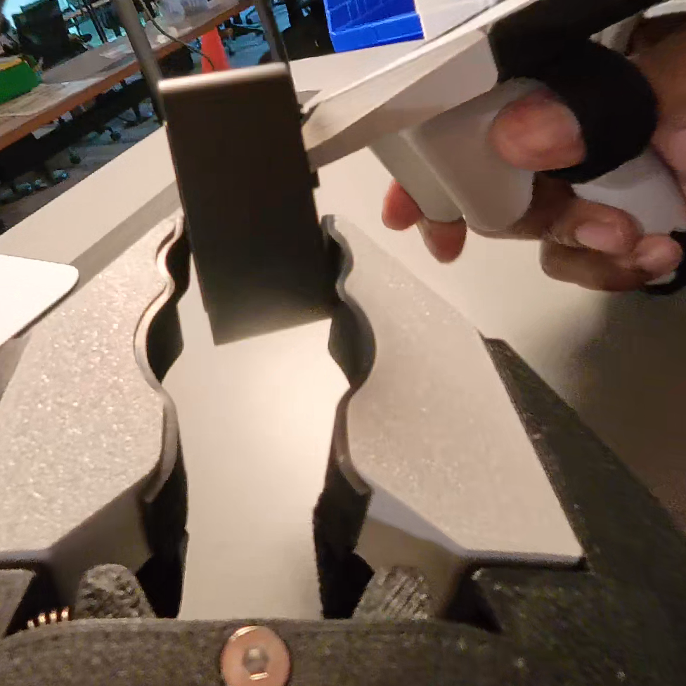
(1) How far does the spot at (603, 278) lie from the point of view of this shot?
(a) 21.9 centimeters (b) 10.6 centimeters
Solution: a
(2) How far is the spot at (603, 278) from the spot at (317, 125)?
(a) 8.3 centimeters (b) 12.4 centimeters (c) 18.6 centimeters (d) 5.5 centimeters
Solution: b
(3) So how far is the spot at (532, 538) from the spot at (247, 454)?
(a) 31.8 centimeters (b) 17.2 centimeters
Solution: b
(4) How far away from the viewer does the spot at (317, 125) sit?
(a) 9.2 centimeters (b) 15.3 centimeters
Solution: b
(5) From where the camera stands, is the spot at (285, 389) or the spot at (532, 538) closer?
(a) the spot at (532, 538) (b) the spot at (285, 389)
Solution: a
